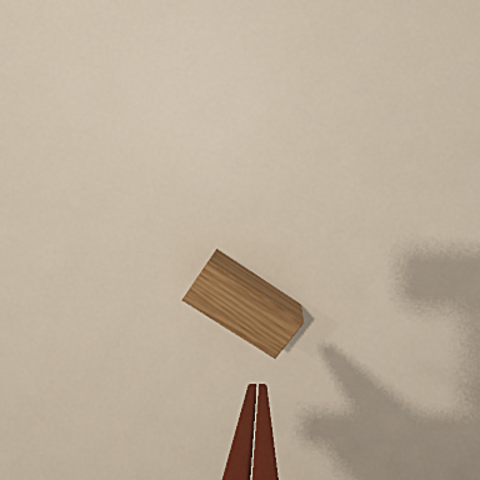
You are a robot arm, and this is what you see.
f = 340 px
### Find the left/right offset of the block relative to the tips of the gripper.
Left by 0.014 m.

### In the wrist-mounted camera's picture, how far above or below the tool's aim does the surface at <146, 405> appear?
Down by 0.128 m.

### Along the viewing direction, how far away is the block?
Roughly 0.260 m.

